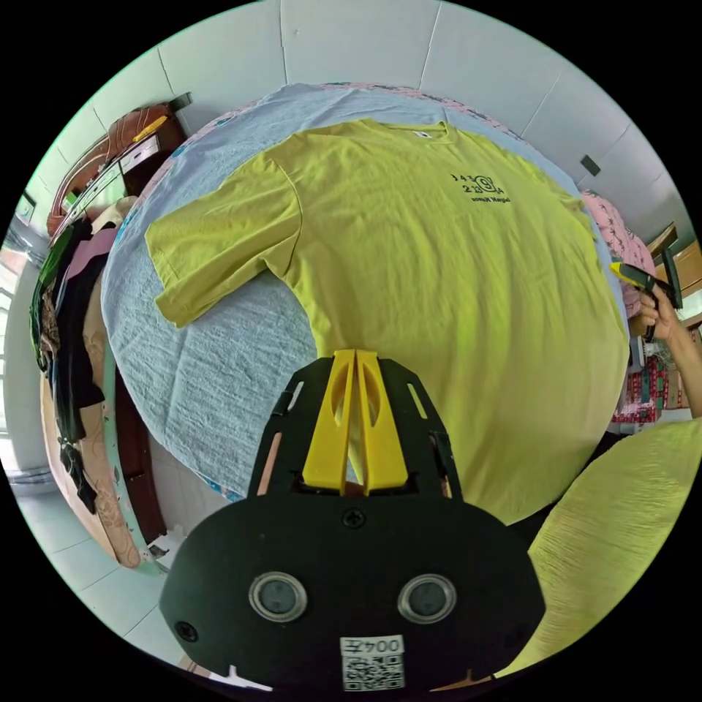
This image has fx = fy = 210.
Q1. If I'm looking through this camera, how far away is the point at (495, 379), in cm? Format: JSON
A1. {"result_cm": 18.3}

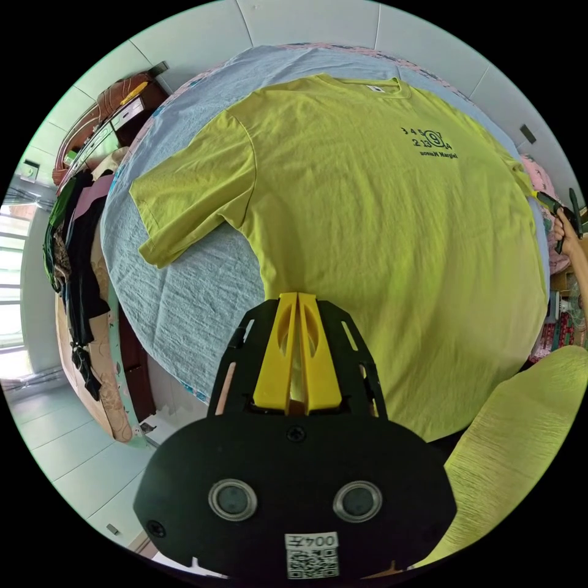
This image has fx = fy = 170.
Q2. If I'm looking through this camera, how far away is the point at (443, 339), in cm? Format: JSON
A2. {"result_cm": 16.6}

